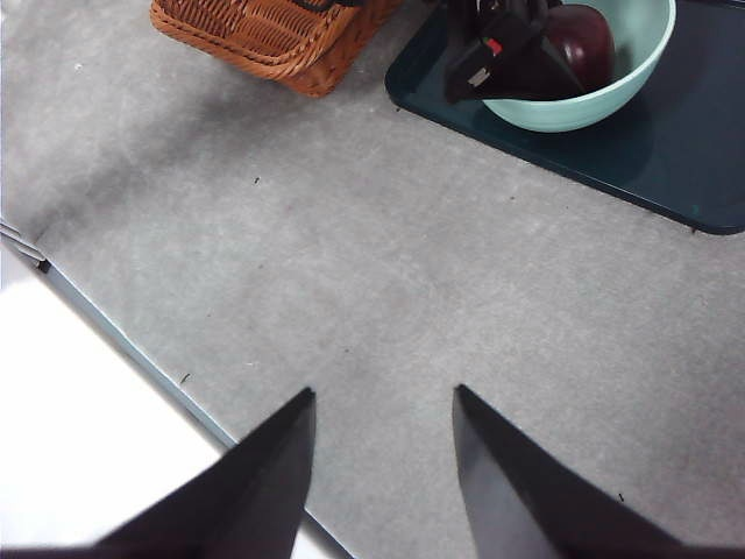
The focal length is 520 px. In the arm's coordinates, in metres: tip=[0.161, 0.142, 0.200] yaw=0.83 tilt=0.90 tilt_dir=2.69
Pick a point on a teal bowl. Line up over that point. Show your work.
Teal bowl: at (643, 23)
Where the gripper would land: (500, 486)
Error right in the picture ≈ 0.116 m
Error up in the picture ≈ 0.250 m
Picture right, in the arm's axes = (cos(yaw), sin(yaw)) = (cos(0.83), sin(0.83)) = (0.675, 0.738)
Picture up, in the arm's axes = (-sin(yaw), cos(yaw)) = (-0.738, 0.675)
Move = error right · picture right + error up · picture up = 0.116 · (0.675, 0.738) + 0.250 · (-0.738, 0.675) = (-0.106, 0.254) m
Goal = tip + move = (0.161, 0.142) + (-0.106, 0.254) = (0.055, 0.396) m
Distance to move = √((-0.106)² + 0.254²) = 0.275 m
Already lined up (within 0.02 m)? 0.275 ≥ 0.02, so no
